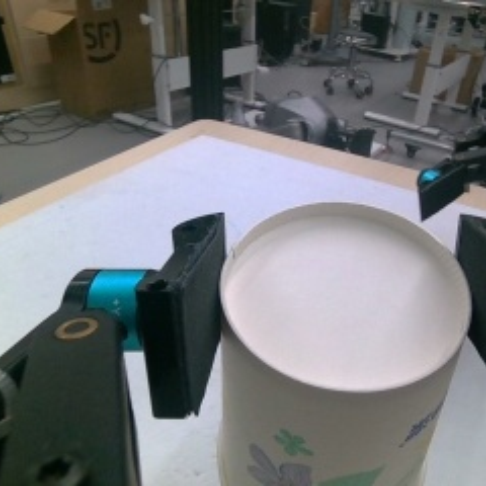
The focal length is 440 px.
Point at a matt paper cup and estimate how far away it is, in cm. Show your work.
Location: (347, 304)
Edges: (222, 343), (457, 346)
Apparent size = sqrt((457 - 222)^2 + (346 - 343)^2) = 235 px
True size: about 4.5 cm
Depth = focal length * true size / apparent size = 440 * 4.5 / 235 = 8.4 cm
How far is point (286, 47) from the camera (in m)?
3.747
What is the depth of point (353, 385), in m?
0.074
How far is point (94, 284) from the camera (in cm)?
8.3
